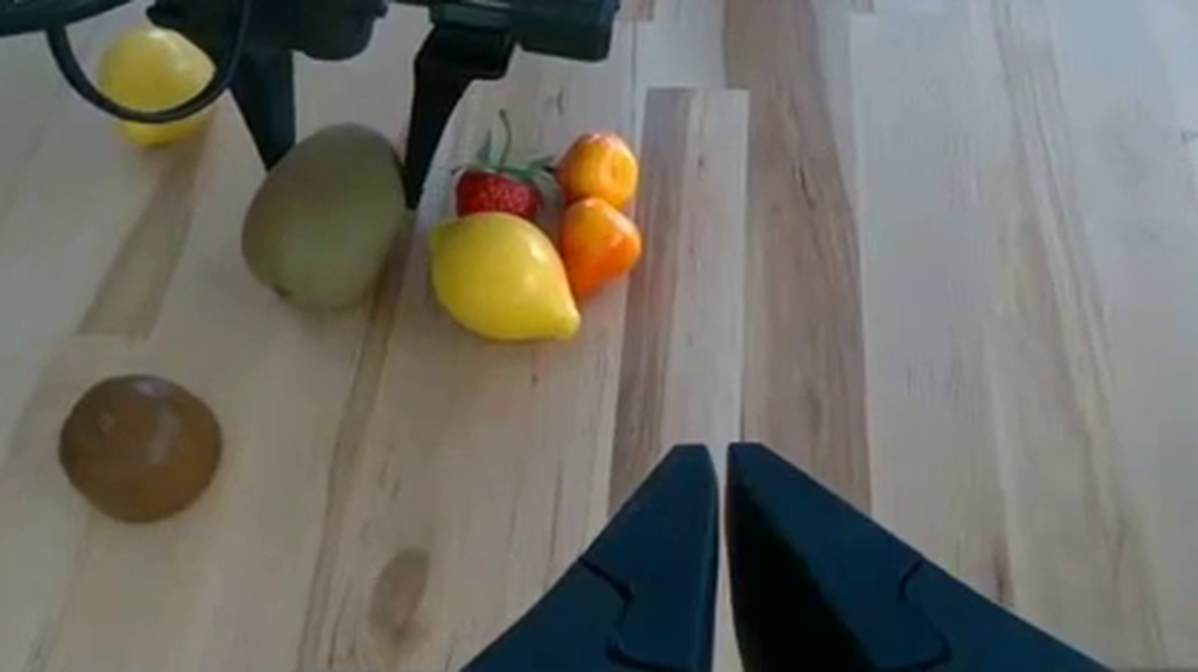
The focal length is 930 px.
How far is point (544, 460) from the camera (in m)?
0.321
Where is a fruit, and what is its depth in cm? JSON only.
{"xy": [498, 274], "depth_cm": 32.1}
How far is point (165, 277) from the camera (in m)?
0.366
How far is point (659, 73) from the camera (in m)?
0.407
